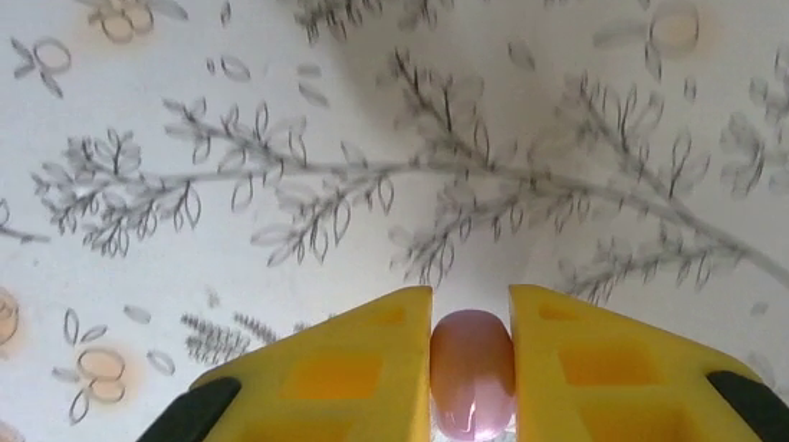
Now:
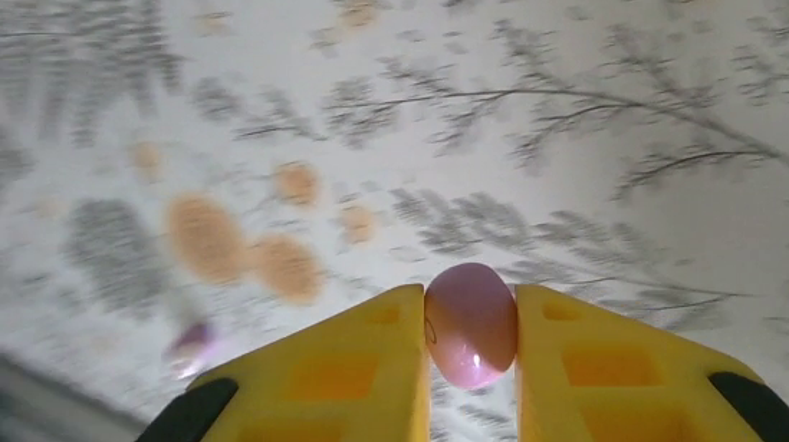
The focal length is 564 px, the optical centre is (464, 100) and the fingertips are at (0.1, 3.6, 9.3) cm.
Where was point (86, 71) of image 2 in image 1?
out of view
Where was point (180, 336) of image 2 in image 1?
out of view
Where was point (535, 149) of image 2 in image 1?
[436, 255]
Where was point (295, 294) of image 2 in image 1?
out of view
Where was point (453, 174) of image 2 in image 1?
[296, 293]
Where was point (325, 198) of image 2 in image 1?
[42, 338]
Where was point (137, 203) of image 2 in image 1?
out of view
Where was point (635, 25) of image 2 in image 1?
[603, 80]
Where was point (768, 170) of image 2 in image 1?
[736, 272]
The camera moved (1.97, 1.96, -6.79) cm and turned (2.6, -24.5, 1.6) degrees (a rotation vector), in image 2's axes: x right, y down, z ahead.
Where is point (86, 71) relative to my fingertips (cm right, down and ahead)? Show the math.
In image 1: out of view, so can't triangulate
Depth by eye ≈ 22.9 cm
Right of the camera ≈ -15.6 cm
Down from the camera ≈ -1.2 cm
Offset = (right, down, depth) - fingertips = (-15.6, -1.2, 22.9) - (0.1, 3.6, 9.3) = (-15.7, -4.8, 13.6) cm
Between the fingers? no
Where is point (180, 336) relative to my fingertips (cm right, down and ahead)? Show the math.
In image 1: out of view, so can't triangulate
Depth by eye ≈ 24.5 cm
Right of the camera ≈ -12.5 cm
Down from the camera ≈ 10.4 cm
Offset = (right, down, depth) - fingertips = (-12.5, 10.4, 24.5) - (0.1, 3.6, 9.3) = (-12.6, 6.8, 15.2) cm
Between the fingers? no
